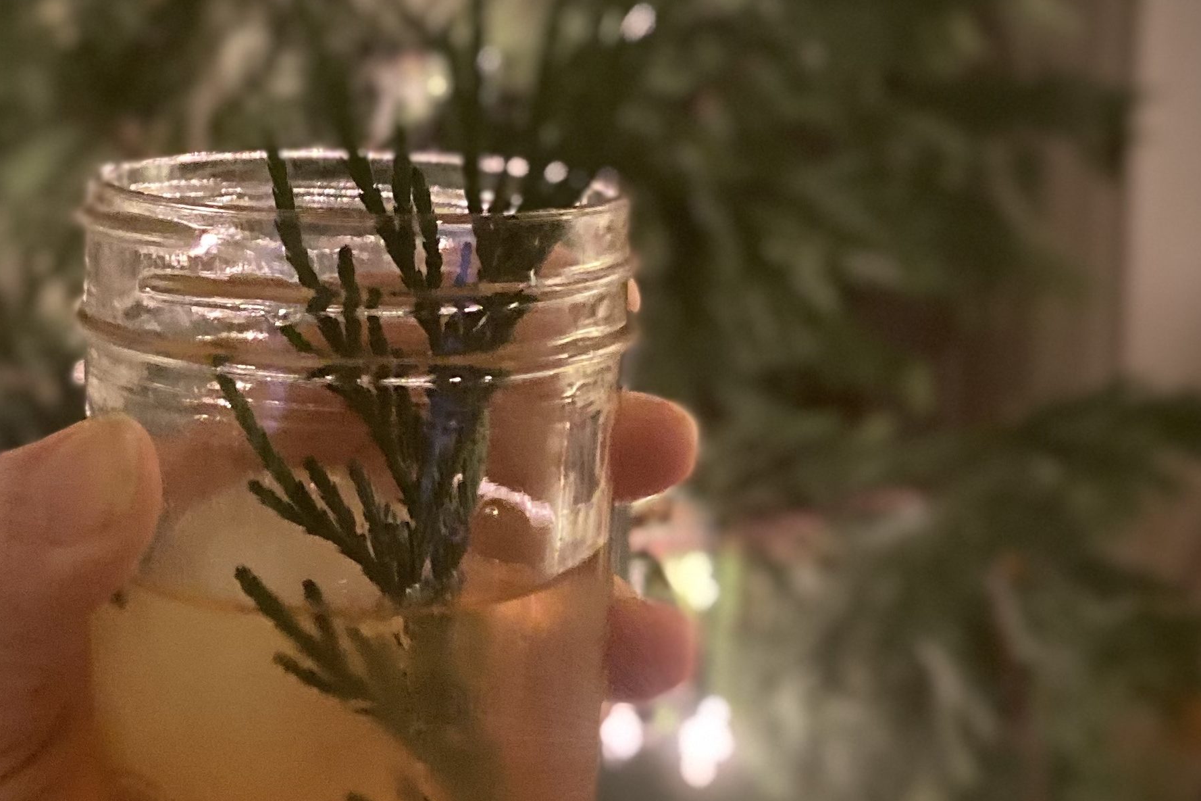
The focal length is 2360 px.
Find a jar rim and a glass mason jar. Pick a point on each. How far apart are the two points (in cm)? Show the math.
Jar rim: pixel (328, 216), depth ≈ 31.7 cm
Glass mason jar: pixel (350, 588), depth ≈ 31.4 cm
Difference across the image ≈ 5.0 cm
Depth difference = 31.7 − 31.4 = 0.3 cm
Distance = √(difference across the image² + depth difference²) = √(5.0² + 0.3²) = 5.0 cm
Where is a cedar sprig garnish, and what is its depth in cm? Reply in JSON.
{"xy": [398, 524], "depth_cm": 31.1}
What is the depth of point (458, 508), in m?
0.314
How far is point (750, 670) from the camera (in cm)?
65.3
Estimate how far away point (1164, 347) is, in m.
0.958
